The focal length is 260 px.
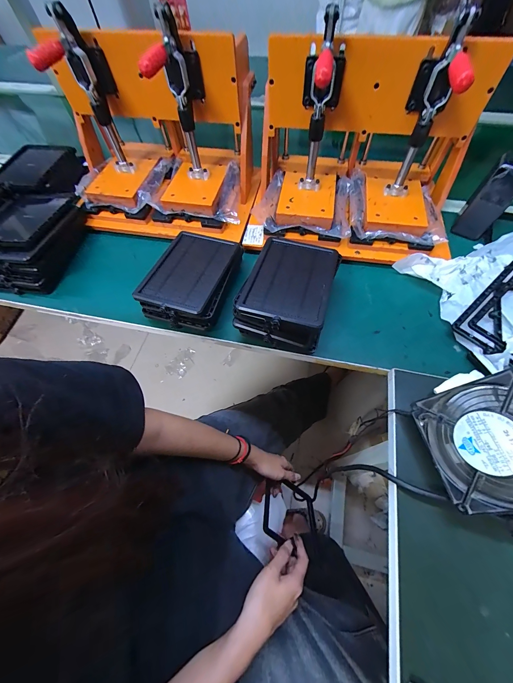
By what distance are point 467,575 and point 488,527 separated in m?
0.053

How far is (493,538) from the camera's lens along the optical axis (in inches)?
11.06

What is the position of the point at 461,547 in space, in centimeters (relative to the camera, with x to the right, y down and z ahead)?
(22.0, 22.1, 28.0)

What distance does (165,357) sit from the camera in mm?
1292

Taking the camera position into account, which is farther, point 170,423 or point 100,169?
point 100,169

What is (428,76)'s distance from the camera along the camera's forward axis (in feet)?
1.140

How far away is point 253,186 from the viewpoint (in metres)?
0.597

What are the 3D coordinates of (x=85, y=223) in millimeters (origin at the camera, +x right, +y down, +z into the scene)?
(-355, -246, 556)

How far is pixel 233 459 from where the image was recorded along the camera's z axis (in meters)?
0.485

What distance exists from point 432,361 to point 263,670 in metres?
0.474

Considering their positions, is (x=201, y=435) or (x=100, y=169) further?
(x=100, y=169)

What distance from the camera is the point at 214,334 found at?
43.6cm

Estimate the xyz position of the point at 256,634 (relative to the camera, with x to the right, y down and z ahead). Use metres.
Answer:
(0.000, 0.350, 0.320)

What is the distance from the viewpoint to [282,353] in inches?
16.28

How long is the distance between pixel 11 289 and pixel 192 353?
812 mm

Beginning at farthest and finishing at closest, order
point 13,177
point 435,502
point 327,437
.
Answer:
point 327,437 → point 13,177 → point 435,502

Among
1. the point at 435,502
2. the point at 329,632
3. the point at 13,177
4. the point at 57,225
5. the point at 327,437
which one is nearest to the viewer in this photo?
the point at 435,502

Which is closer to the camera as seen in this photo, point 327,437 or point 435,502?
point 435,502

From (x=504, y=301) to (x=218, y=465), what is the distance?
1.778 ft

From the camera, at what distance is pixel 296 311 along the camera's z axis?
0.340 m

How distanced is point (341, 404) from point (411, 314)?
77.4 cm

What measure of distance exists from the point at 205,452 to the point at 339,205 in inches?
19.69

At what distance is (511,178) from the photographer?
409mm
